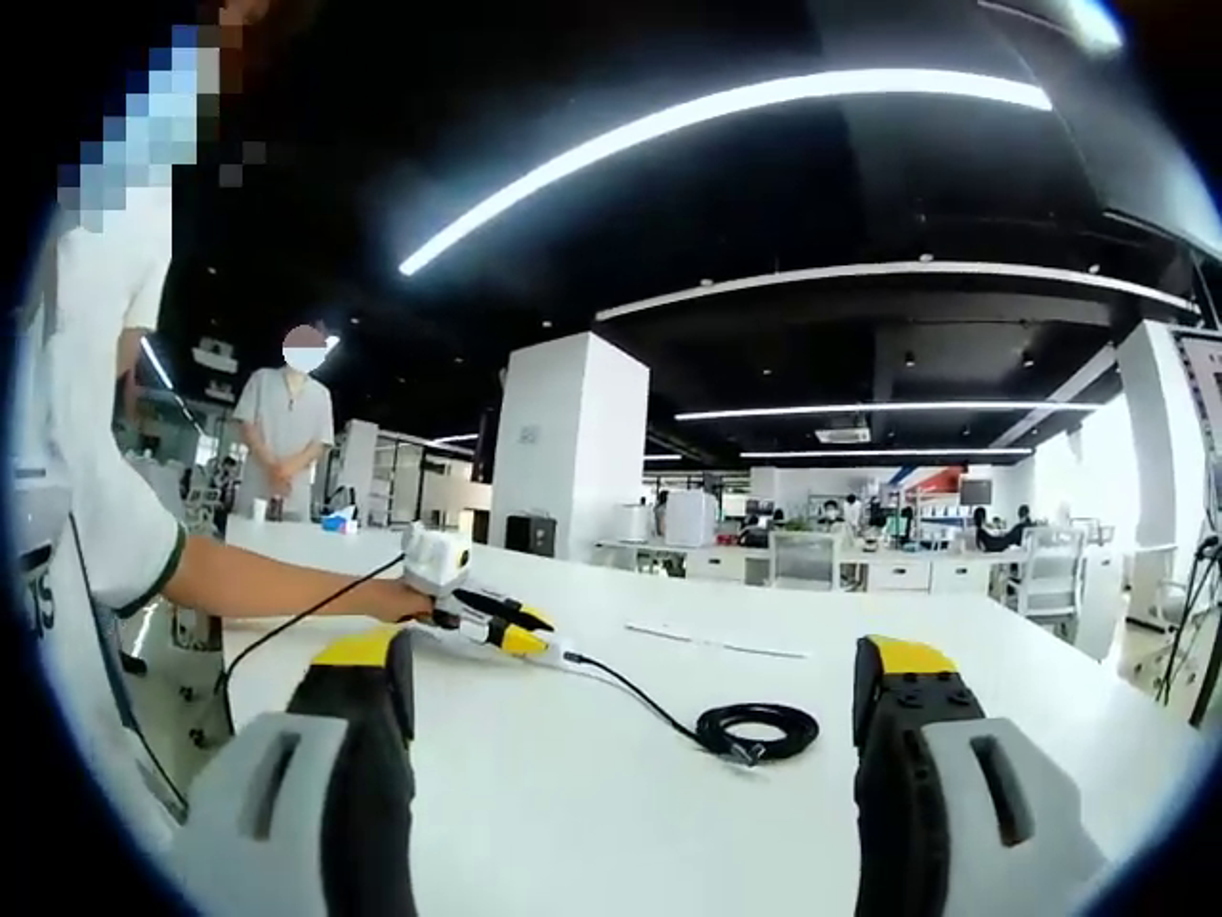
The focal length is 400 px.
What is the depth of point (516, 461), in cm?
359.5
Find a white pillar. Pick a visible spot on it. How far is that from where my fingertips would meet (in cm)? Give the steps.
Where the fingertips would meet: pixel (666, 631), depth ≈ 12.8 cm
White pillar: pixel (569, 438), depth ≈ 332.5 cm
Forward = object depth − fingertip depth = 332.5 − 12.8 = 319.7 cm
Right of the fingertips ≈ -53.7 cm
Down from the fingertips ≈ -29.3 cm
Distance = √(forward² + right² + down²) = √(319.7² + (-53.7)² + (-29.3)²) = 325.5 cm
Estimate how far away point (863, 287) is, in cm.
269.2
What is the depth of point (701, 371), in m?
4.50
